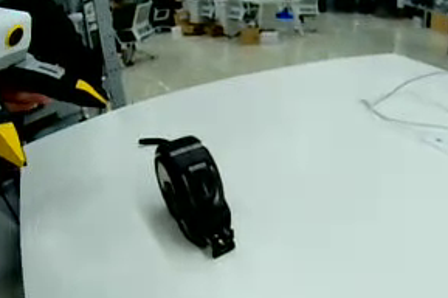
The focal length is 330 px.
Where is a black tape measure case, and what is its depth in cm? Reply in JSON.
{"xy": [188, 174], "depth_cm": 27.6}
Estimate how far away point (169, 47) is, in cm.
393.2
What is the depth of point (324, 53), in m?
3.25
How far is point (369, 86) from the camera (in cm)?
66.4
